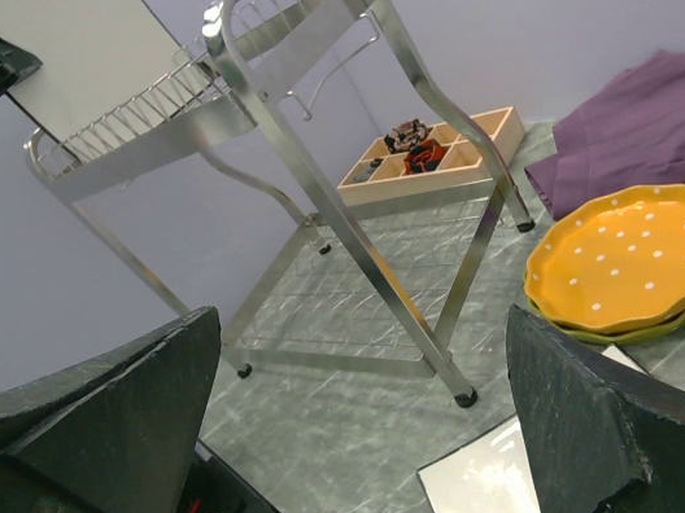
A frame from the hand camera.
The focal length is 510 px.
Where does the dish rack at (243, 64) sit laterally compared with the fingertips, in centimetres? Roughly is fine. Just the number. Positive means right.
-8
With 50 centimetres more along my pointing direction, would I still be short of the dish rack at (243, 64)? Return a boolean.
False
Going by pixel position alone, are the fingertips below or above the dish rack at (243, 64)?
Below
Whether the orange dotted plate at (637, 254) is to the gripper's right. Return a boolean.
True
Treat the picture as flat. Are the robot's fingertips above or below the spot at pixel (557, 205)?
Below
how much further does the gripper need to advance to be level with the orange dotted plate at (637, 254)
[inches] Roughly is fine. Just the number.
10
